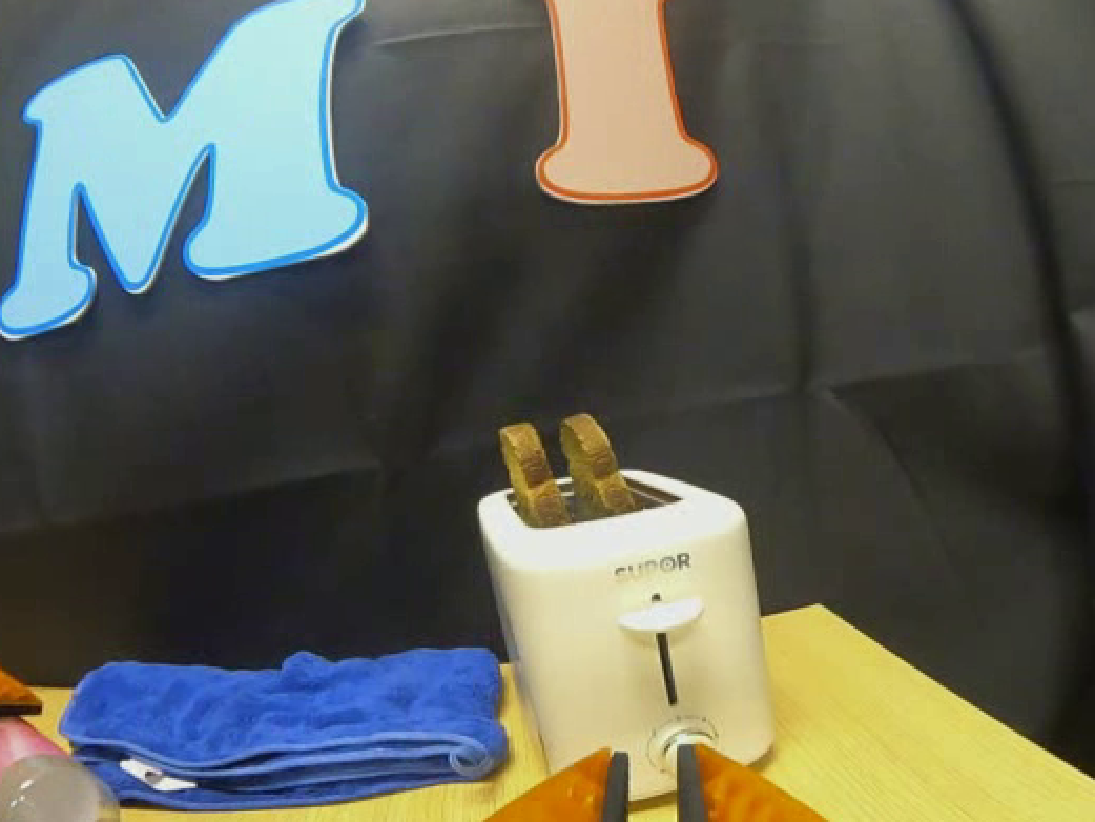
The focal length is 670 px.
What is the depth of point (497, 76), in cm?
42.4
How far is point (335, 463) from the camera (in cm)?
43.1
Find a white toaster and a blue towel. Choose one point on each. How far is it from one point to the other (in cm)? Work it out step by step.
White toaster: at (616, 587), depth ≈ 26.4 cm
Blue towel: at (299, 734), depth ≈ 31.4 cm
Difference in the image plane ≈ 21.5 cm
Depth difference = 31.4 - 26.4 = 5.0 cm
Straight-line distance = √(difference in the image plane² + depth difference²) = √(21.5² + 5.0²) = 22.1 cm
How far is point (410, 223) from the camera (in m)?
0.420
